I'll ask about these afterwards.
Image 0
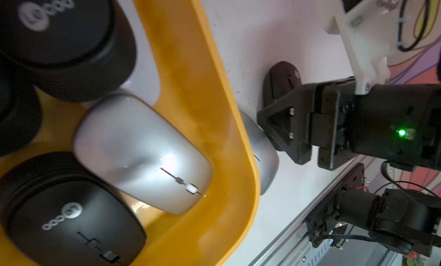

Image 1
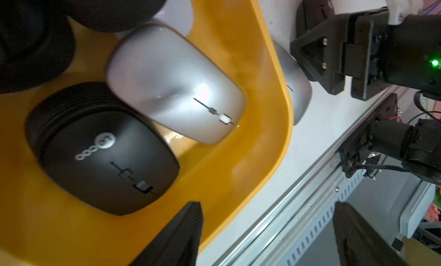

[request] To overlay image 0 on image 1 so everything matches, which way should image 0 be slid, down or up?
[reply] up
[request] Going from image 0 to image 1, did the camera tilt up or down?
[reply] down
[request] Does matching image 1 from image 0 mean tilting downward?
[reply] yes
